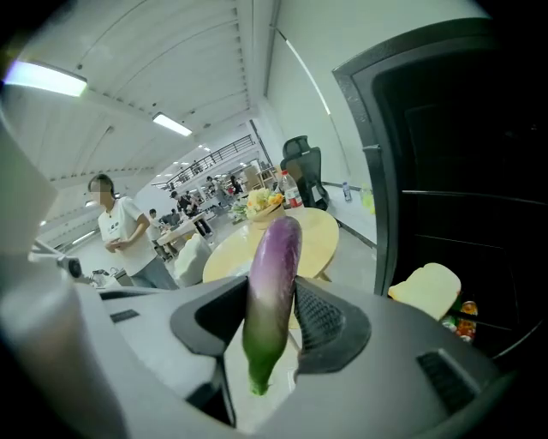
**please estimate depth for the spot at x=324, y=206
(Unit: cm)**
137.8

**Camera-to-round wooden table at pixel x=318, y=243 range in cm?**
39.3

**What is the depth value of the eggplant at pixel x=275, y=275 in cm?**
9.8

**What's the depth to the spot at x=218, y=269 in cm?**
47.0

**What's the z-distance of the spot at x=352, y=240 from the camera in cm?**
123.0

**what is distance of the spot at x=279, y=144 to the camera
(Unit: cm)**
272.5

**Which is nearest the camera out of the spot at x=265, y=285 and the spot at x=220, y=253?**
spot at x=265, y=285

